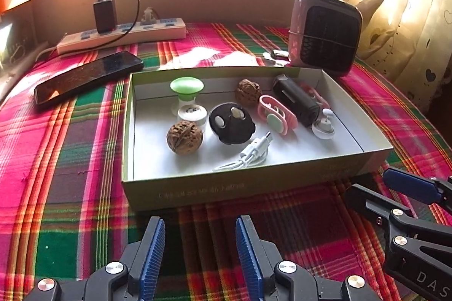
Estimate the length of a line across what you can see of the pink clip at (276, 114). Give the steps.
Actual span ≈ 4.5 cm
Edges: (259, 100), (293, 129)
Span in pixels = √((293 - 259)² + (129 - 100)²) = 45 px
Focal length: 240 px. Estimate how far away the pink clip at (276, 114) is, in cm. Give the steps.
Depth = focal length × actual span / span in pixels = 240 × 4.5 / 45 = 24.0 cm
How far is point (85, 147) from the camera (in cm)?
20.5
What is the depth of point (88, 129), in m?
0.22
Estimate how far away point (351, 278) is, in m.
0.07
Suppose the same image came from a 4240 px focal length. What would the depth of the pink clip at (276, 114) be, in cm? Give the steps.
Depth = focal length × actual span / span in pixels = 4240 × 4.5 / 45 = 424.0 cm
